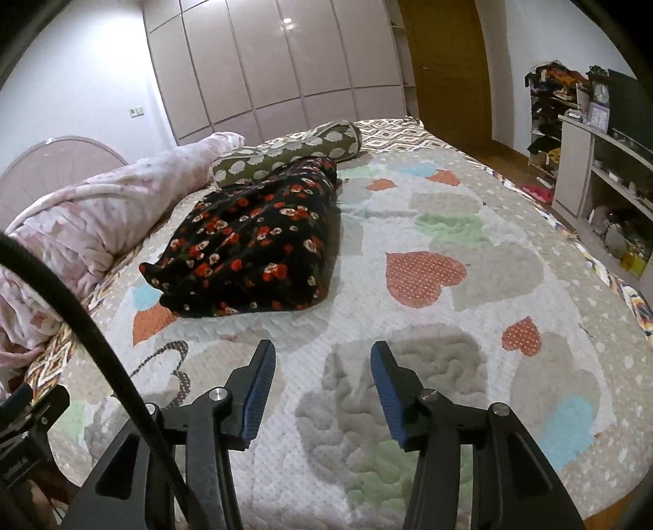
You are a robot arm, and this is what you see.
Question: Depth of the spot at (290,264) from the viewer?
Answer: 22.9cm.

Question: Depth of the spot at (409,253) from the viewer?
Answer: 29.0cm.

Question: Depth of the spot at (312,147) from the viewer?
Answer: 58.2cm.

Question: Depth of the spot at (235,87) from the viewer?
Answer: 158.5cm.

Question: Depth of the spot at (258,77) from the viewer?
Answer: 153.5cm.

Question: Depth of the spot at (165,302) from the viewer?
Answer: 28.2cm.

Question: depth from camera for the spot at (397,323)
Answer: 22.2cm.

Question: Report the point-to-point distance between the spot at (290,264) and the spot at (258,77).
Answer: 220.0cm.

